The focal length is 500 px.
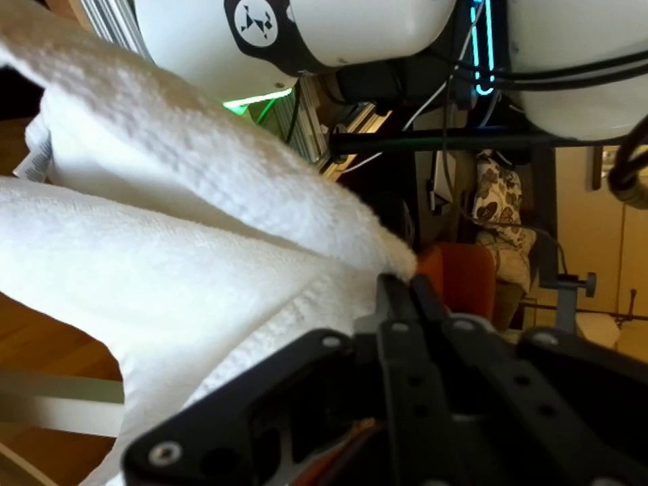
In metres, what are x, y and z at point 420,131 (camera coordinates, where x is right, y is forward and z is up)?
(0.136, 0.707, 0.159)

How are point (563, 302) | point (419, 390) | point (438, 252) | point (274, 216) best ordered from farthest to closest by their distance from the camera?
point (438, 252) > point (563, 302) > point (274, 216) > point (419, 390)

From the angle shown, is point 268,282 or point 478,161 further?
point 478,161

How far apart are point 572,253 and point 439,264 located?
1.534 metres

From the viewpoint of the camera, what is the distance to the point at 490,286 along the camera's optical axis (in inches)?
102.94

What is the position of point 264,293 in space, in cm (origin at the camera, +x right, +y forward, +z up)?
(-2.1, 17.6, -1.8)

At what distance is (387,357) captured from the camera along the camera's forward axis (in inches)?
4.25

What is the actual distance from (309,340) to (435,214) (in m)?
2.496

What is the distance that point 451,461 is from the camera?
7.4cm

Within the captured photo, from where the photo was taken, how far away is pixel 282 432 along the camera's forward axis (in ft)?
0.334

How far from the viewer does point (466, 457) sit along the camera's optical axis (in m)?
0.082

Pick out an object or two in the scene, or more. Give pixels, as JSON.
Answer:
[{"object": "cloth", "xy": [166, 271]}]

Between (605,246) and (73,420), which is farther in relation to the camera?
(605,246)

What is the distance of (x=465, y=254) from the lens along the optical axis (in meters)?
2.586

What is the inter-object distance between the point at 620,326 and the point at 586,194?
3.063ft

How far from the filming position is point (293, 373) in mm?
107

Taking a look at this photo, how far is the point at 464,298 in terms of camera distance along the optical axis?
2.557 metres

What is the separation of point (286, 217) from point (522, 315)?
3838mm
